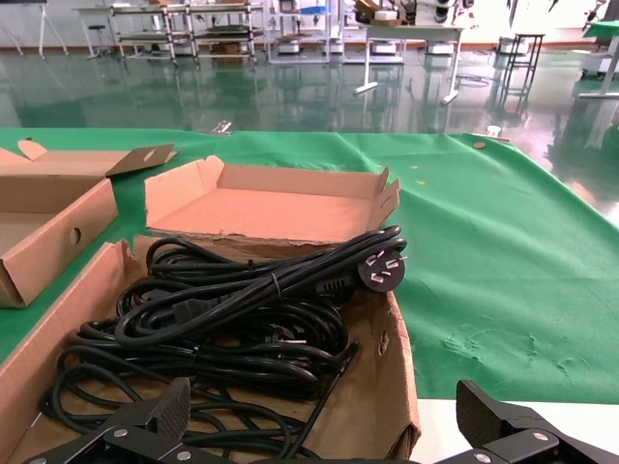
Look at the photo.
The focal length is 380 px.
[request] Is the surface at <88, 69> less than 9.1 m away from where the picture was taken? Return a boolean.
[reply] True
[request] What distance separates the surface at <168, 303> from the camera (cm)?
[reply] 28.3
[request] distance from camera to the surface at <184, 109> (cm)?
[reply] 337.9
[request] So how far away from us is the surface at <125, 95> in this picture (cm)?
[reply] 383.6
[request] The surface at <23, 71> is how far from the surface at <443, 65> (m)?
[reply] 5.034
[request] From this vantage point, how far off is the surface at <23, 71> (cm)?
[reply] 464.0
